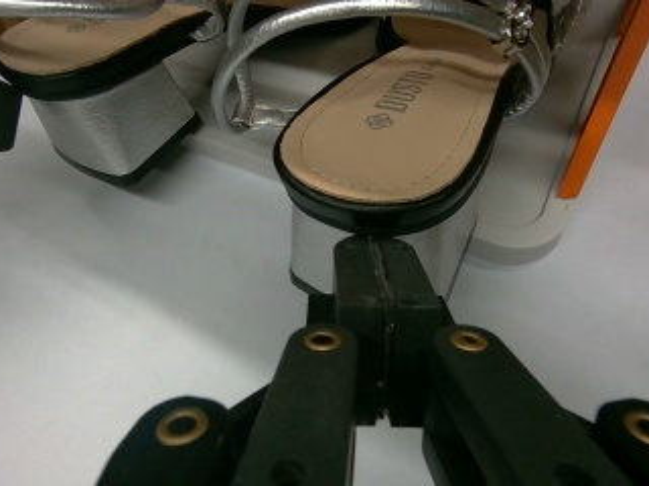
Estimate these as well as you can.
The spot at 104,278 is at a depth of 7.4 inches.
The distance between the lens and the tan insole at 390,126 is 3.9 inches.
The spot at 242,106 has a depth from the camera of 8.1 inches.
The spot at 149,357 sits 6.6 inches from the camera.
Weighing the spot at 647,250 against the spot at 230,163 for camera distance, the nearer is the spot at 647,250.
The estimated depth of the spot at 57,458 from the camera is 6.0 inches.
